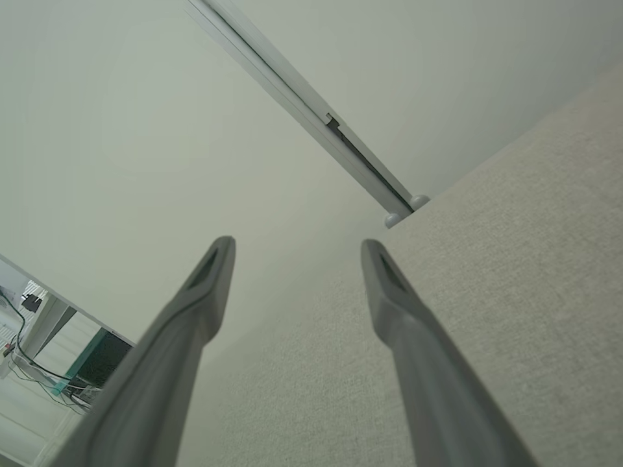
Compute the depth of the point at <227, 270> in camera coordinates. I need it in cm.

9.5

What is the Euclidean distance between the point at <513, 200> and the point at <374, 375>? I need it in cm.

19.8

Distance of the point at <511, 320> from the lens? I need it in cm.

20.8

So how far away from us is the point at <308, 120> in this picture? I need it in cm.

63.0

How far does the point at <393, 58> lie from the point of view of this shot? I need it in cm.

55.3

depth of the point at <513, 200>
I need it in cm.

28.8

How far would I have to move to get from the point at <227, 270> to the point at <308, 120> in a straight line? I need it in cm.

58.6

Check: the point at <85, 126> nearer than 50 centimeters to camera? Answer yes or no.

No

